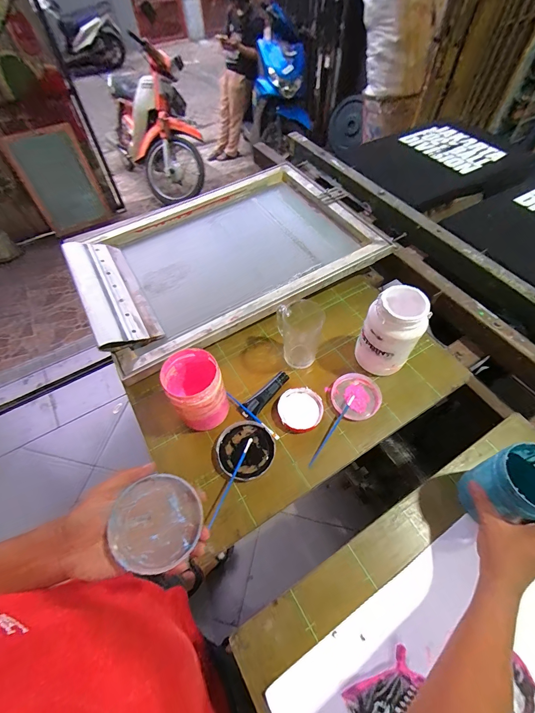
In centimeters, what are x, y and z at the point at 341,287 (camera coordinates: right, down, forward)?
(18.0, -16.6, 75.4)

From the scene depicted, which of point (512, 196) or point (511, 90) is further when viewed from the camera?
point (511, 90)

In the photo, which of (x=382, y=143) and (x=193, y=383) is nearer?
(x=193, y=383)

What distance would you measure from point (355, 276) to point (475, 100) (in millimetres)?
1812

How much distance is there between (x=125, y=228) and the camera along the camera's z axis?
0.83 m

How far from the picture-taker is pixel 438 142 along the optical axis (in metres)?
1.12

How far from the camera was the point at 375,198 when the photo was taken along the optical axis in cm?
89.1

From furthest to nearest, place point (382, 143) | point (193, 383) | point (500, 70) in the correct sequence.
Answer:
point (500, 70) > point (382, 143) > point (193, 383)

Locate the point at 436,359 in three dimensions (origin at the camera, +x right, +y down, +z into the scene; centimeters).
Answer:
(34.3, 0.6, 63.0)

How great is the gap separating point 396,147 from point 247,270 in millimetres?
858

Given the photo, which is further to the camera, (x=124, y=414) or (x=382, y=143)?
(x=124, y=414)

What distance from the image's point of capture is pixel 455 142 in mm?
1123

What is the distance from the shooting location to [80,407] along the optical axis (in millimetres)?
1609

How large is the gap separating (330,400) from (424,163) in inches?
40.02

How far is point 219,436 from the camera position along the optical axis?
54.6cm

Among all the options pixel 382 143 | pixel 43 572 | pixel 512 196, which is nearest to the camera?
pixel 43 572

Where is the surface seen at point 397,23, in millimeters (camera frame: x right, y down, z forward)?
(813, -2080, 1961)

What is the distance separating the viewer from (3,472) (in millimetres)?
1465

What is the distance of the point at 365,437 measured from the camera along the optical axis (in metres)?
0.55

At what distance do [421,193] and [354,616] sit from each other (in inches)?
48.56

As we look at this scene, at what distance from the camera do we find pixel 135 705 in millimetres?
260

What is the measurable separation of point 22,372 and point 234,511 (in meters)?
1.74

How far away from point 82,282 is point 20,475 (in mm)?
1323
